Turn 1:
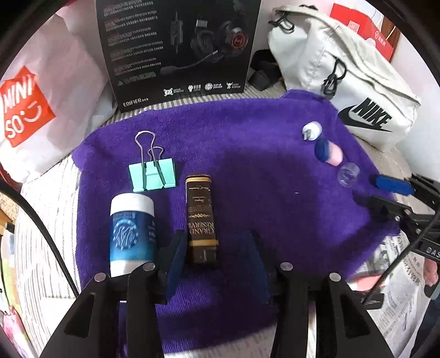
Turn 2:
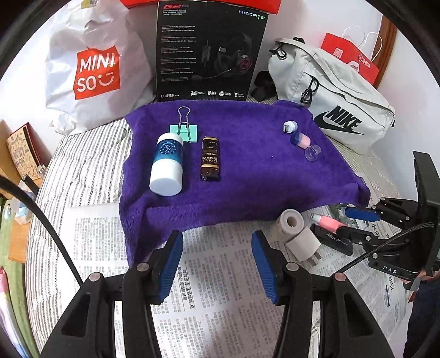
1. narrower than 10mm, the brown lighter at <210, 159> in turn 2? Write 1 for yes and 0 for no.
0
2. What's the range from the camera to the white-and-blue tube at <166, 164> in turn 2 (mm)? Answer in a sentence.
The white-and-blue tube at <166, 164> in turn 2 is at a depth of 173mm.
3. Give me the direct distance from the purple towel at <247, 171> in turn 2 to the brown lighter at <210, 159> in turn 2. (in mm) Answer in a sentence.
The 3D distance between the purple towel at <247, 171> in turn 2 and the brown lighter at <210, 159> in turn 2 comes to 54mm.
